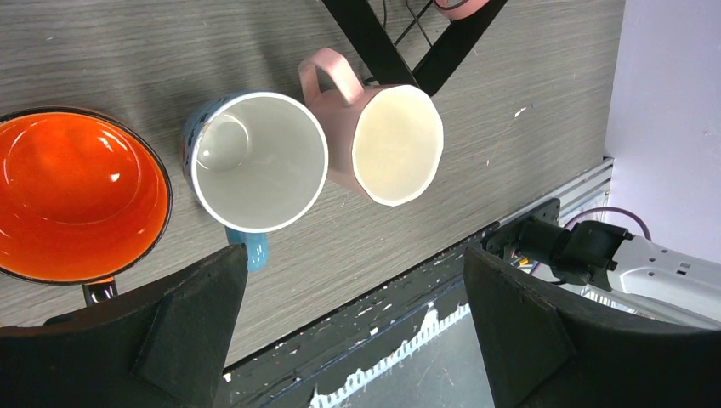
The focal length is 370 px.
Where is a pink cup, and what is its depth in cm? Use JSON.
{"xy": [379, 121], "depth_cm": 26.5}
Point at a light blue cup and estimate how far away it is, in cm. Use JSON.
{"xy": [253, 150], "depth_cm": 29.4}
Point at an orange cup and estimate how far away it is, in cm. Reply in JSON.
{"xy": [86, 195], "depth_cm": 24.4}
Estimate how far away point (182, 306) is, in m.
0.094
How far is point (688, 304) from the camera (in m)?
0.406
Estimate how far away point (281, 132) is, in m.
0.254
